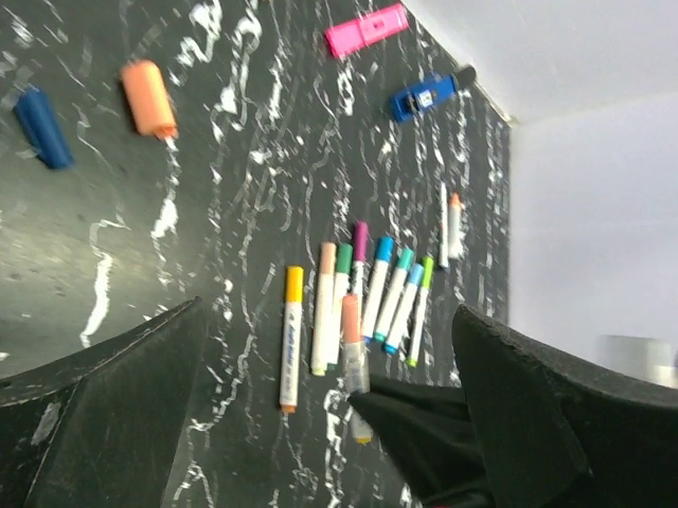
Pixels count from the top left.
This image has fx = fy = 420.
Question: Give the horizontal offset in the image from the fingertips to the loose orange cap near 148,96. I need it in centimeters.
Answer: 11.2 cm to the left

Question: fingers to the loose blue cap near 42,127 how far
I need it in centimeters.
Answer: About 18.8 cm

Question: How far in front of the end effector tip, along its axis, is the loose orange cap near 148,96? I need it in centimeters.
Answer: About 15.6 cm

